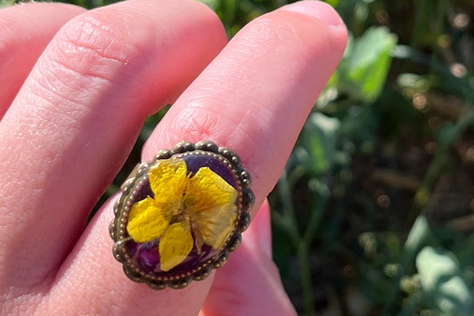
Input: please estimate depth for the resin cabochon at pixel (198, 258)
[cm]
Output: 22.4 cm
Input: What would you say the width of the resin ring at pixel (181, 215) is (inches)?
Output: 0.8 in
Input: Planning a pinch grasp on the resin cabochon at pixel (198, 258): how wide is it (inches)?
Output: 0.8 in
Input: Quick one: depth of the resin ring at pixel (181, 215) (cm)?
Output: 22.3 cm
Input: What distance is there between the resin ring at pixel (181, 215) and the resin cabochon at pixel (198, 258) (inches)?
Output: 0.3 in
